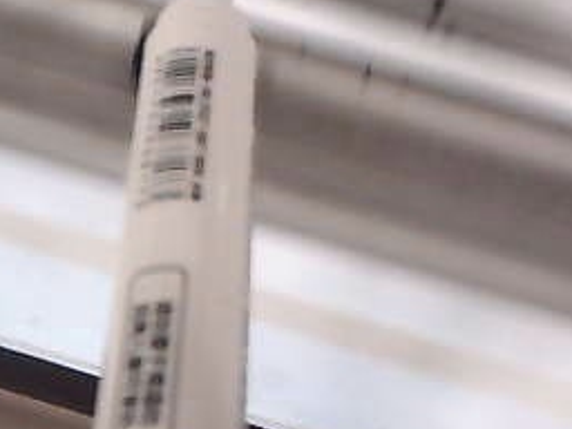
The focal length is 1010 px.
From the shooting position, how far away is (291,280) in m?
0.87

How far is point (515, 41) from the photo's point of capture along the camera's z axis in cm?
29.9

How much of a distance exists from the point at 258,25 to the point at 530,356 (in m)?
0.63

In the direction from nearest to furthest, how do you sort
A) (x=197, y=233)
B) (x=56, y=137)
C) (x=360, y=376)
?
1. (x=197, y=233)
2. (x=56, y=137)
3. (x=360, y=376)

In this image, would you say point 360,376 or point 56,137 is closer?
point 56,137

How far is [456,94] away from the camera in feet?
1.03

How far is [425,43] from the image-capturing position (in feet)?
1.00

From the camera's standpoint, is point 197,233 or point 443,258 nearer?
point 197,233

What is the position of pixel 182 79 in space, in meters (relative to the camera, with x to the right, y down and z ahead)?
(-0.013, -0.016, 0.123)

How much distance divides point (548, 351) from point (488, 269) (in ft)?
2.01

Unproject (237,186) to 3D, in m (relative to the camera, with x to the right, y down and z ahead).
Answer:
(-0.006, -0.003, 0.118)

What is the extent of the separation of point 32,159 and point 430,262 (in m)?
0.11

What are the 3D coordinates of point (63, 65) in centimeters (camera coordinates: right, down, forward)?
(-6.6, -4.4, 29.8)

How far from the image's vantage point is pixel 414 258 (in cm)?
28.0

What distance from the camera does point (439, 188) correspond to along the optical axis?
29.8 centimetres

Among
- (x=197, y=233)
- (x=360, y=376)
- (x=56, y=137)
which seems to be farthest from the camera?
(x=360, y=376)

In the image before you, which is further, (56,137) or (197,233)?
(56,137)

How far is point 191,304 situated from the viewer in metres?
0.10

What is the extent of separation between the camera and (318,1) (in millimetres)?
301

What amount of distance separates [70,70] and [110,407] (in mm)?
212

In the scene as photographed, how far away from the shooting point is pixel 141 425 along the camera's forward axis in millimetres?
97

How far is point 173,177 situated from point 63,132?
17.4cm

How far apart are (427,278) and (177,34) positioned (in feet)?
0.55
